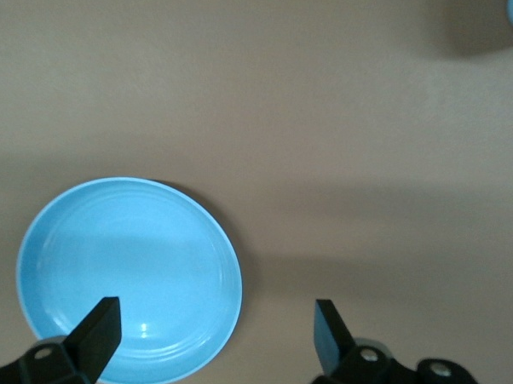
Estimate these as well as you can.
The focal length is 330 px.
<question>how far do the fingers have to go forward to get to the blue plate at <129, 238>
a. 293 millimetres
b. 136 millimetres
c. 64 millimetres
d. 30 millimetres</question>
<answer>b</answer>
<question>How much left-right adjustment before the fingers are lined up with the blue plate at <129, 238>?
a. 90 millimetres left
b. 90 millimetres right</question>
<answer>a</answer>
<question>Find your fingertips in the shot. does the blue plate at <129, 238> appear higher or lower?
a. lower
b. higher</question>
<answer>b</answer>
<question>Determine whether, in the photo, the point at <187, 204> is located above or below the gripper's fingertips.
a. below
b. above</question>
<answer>b</answer>
